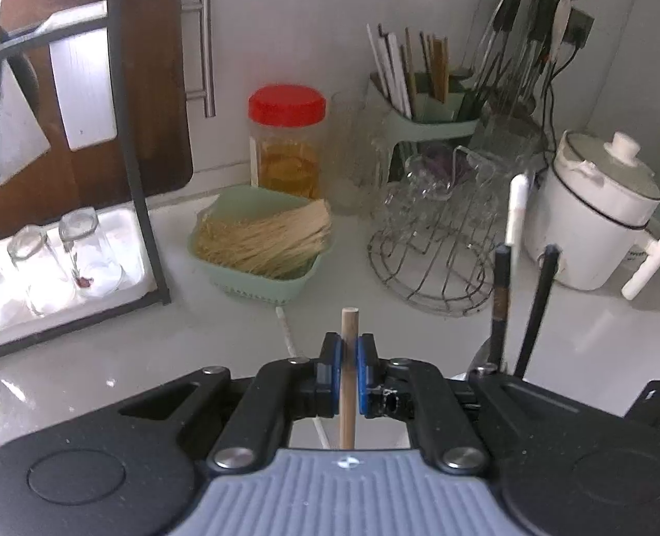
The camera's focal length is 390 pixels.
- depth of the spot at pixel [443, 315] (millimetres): 439
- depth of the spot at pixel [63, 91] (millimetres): 218
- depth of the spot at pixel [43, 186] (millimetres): 326
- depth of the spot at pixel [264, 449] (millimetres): 64
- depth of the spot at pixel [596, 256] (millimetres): 442
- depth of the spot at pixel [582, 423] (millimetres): 62
